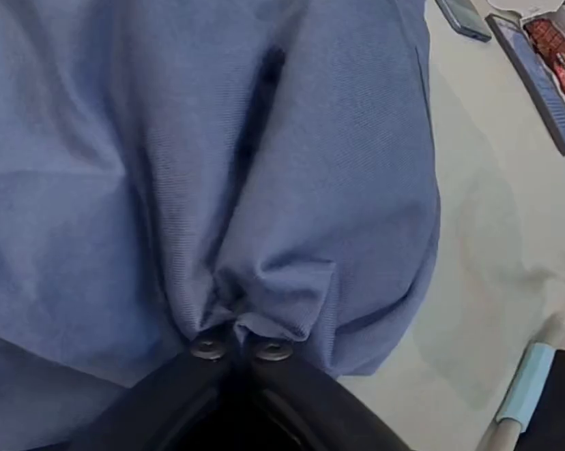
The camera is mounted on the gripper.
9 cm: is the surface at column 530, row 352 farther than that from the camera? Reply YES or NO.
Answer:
YES
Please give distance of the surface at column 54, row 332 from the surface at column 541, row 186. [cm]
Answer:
31.8
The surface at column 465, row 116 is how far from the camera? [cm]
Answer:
22.8
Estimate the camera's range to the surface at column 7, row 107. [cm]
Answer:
9.0
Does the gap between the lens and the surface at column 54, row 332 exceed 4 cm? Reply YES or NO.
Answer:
YES
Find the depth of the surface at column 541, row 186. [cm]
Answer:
26.3
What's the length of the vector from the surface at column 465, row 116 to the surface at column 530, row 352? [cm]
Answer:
15.1
